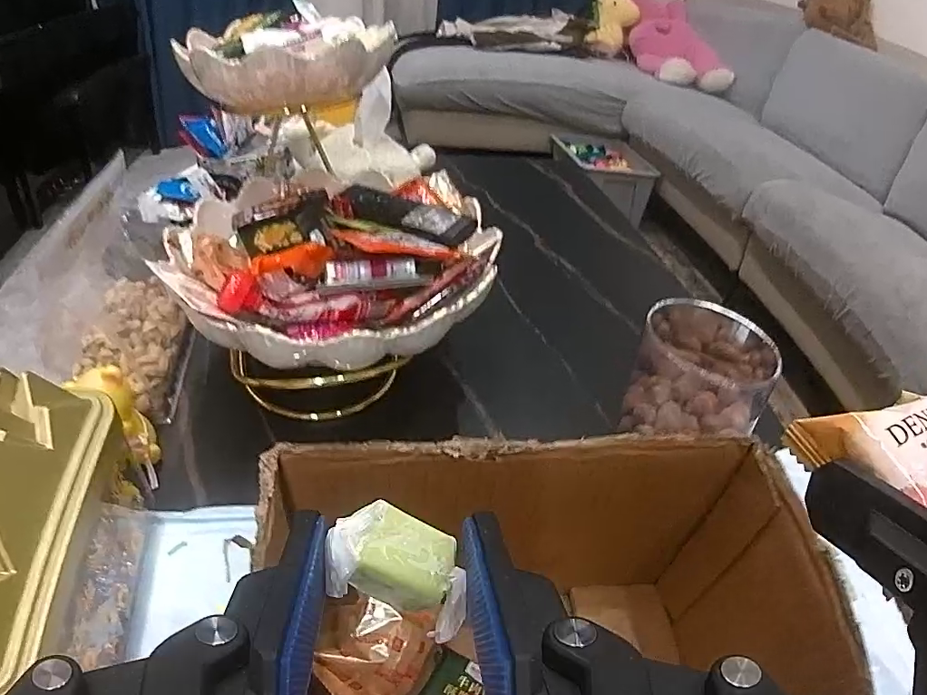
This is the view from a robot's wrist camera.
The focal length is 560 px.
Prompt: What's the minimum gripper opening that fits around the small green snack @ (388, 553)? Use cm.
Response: About 2.6 centimetres.

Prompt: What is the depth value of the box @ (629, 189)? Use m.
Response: About 1.496 metres.

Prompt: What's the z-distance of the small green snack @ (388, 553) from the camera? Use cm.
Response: About 11.0 centimetres.

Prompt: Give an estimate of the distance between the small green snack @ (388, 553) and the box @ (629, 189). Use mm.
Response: About 1676 millimetres.

